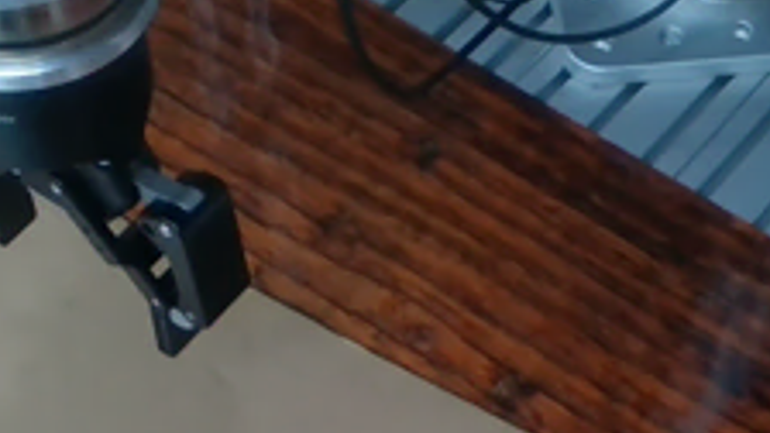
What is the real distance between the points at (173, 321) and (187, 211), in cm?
7.9
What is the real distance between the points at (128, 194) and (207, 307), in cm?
5.1
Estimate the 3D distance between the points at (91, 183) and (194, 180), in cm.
4.0
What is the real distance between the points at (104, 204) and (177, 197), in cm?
3.6
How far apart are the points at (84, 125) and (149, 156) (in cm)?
3.7
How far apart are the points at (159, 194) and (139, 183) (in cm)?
1.0
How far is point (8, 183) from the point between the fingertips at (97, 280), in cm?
5.2
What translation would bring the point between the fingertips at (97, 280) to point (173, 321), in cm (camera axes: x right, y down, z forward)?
3.6, 1.9, -3.8
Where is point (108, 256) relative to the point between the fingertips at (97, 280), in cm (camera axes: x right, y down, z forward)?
1.7, -0.2, -7.0
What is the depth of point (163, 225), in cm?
54.0
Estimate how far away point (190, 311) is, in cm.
57.8
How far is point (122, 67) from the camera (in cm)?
51.6
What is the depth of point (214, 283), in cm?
58.1
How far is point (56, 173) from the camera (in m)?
0.56
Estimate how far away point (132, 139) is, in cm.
54.2
